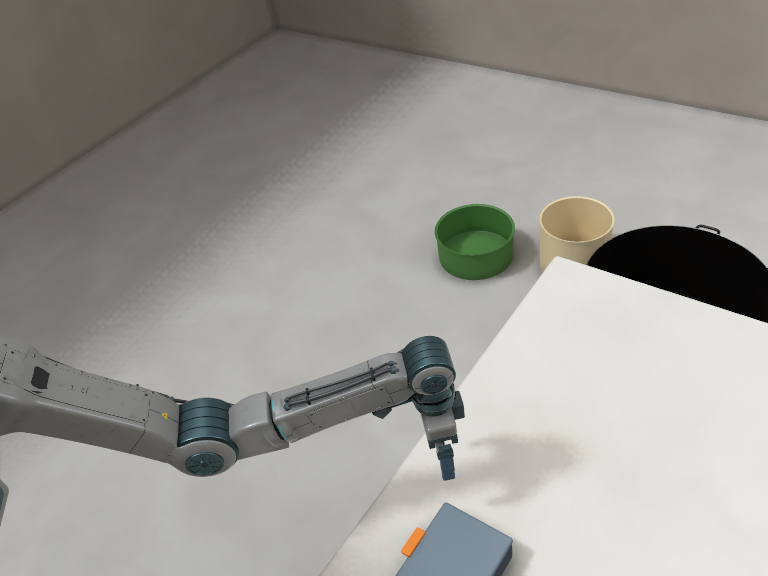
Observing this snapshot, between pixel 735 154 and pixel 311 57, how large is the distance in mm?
2488

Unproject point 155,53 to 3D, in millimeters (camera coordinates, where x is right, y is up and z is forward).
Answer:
(-1301, 1335, 4052)

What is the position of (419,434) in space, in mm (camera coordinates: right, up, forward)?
(115, -473, 2298)

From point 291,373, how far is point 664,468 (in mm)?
1548

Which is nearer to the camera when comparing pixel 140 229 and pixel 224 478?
pixel 224 478

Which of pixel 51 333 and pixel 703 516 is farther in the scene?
pixel 51 333

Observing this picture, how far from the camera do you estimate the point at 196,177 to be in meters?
3.576

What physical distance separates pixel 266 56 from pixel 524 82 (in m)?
1.667

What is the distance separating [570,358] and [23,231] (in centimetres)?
294.4

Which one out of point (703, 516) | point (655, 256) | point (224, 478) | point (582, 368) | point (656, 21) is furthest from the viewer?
point (656, 21)

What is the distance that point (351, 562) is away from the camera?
120.6 cm

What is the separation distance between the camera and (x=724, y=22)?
3.084 meters

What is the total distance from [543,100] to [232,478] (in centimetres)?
245.2

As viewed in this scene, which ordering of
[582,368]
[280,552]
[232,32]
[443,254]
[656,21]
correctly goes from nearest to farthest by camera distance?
1. [582,368]
2. [280,552]
3. [443,254]
4. [656,21]
5. [232,32]

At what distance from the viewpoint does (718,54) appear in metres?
3.185

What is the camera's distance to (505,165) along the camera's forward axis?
3.284 metres

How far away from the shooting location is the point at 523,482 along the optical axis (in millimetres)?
1268

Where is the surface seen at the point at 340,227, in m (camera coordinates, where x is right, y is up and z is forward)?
(-0.191, 0.266, 3.125)

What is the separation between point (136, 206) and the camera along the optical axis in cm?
346.4

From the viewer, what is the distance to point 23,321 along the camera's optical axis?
2.969m

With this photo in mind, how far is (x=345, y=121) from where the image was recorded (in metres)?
3.764

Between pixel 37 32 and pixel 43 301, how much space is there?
1392 mm

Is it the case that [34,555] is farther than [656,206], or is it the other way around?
[656,206]
